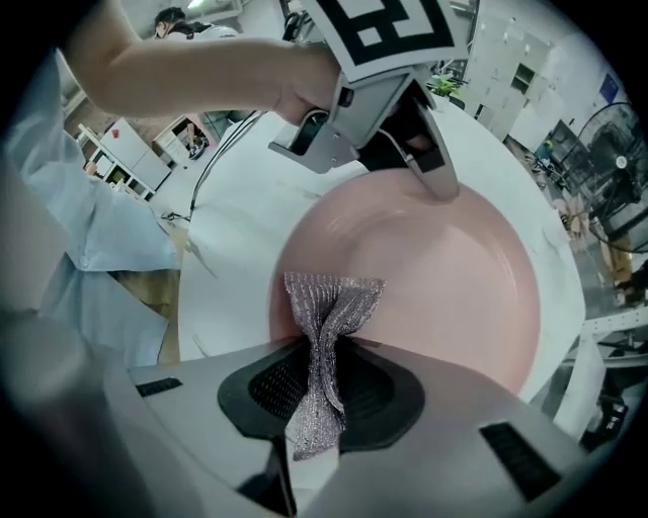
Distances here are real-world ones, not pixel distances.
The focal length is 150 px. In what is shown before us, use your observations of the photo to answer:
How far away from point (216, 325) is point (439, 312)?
0.708 feet

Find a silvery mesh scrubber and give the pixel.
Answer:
(331, 304)

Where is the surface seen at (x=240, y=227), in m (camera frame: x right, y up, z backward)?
(-0.101, 0.040, -0.167)

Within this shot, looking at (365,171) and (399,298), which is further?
(365,171)

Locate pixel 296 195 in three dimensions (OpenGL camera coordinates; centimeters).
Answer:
(-3.5, 7.8, -17.4)

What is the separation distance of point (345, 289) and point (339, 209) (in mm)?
70

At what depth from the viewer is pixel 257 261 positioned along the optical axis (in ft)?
0.488

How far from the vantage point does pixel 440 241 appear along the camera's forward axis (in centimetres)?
13.3

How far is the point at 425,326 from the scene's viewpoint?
0.375 feet

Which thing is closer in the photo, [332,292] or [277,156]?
[332,292]

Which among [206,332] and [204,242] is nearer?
[206,332]

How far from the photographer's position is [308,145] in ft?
0.368

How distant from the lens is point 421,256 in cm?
13.2

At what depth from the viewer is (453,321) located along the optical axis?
0.110 metres

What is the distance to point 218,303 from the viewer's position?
0.447ft

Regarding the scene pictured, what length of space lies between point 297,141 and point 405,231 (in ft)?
0.435

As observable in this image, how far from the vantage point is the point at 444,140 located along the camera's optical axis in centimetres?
19.4

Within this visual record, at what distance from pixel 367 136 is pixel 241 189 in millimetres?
186
